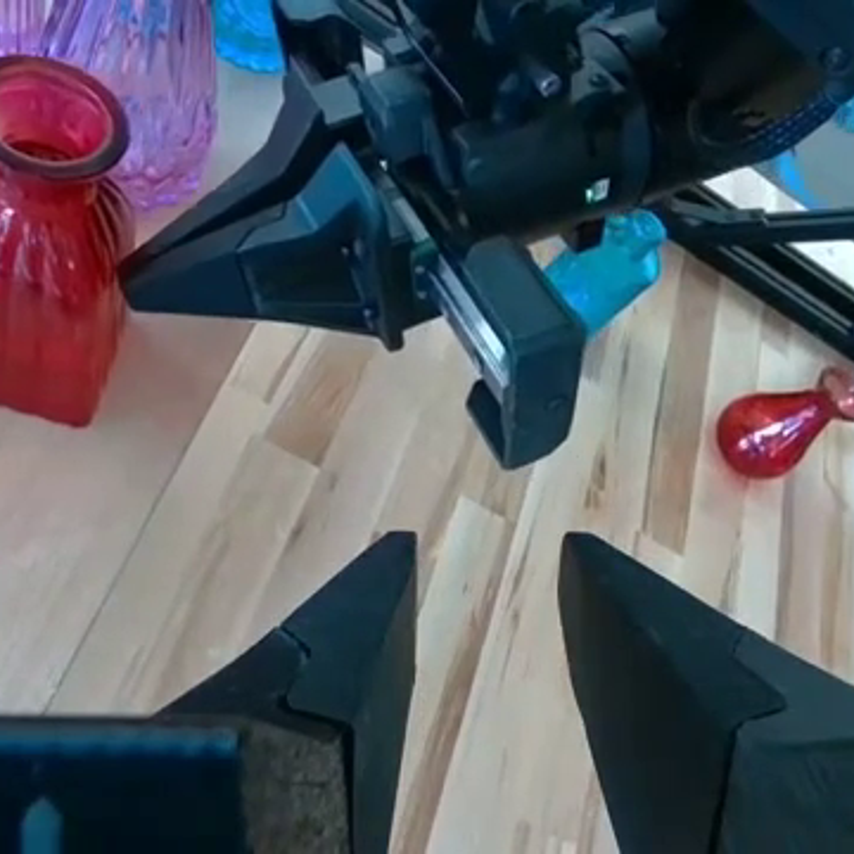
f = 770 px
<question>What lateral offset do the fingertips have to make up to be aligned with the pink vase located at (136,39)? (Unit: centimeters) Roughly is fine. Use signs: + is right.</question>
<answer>-11</answer>
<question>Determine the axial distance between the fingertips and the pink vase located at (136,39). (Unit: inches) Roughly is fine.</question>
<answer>7</answer>
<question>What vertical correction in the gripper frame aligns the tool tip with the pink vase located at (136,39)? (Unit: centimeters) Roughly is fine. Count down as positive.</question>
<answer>-9</answer>
